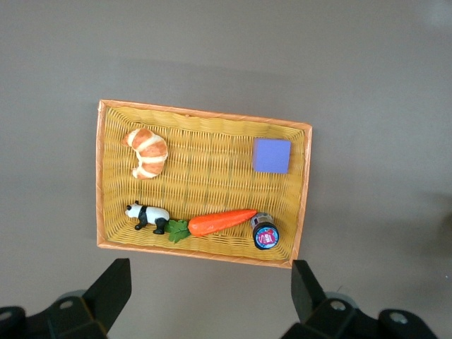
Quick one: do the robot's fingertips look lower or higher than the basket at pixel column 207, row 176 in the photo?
lower
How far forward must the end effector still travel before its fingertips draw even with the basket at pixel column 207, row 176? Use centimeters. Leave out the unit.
41.5
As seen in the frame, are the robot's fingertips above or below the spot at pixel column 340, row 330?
above
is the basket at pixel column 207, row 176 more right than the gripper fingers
no
